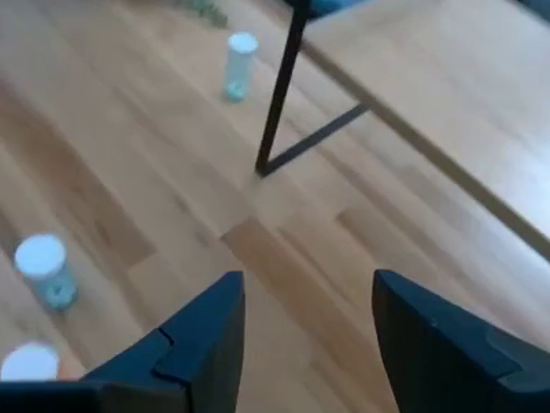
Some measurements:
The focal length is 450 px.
Input: Of the two, the spot at <421, 201> and the spot at <392, 364>, which is closest to the camera? Use a full sentence.
Output: The nearer to the camera, of the spot at <421, 201> and the spot at <392, 364>, is the spot at <392, 364>.
Input: How far away from the viewer does the spot at <421, 342> sit? Use a full sentence.
Output: From the viewpoint of this photo, the spot at <421, 342> is 7.9 centimeters away.
Input: Give the depth of the spot at <244, 409> relative to the camera. Use a full sentence.
Output: Seen from the camera, the spot at <244, 409> lies at a depth of 29.5 centimeters.
Input: Tell me: the spot at <285, 321> or the spot at <446, 170>, which is nearer the camera? Use a full sentence.
Output: Looking at the spot at <285, 321> and the spot at <446, 170>, the camera sits closer to the spot at <446, 170>.
Input: Judge whether the spot at <176, 233> lies more than 20 centimeters away from the camera.
Output: Yes
Input: Straight-line distance, the spot at <176, 233> to the spot at <421, 342>? Reply in plain English.
Output: Straight-line distance, the spot at <176, 233> to the spot at <421, 342>: 29.7 centimeters.
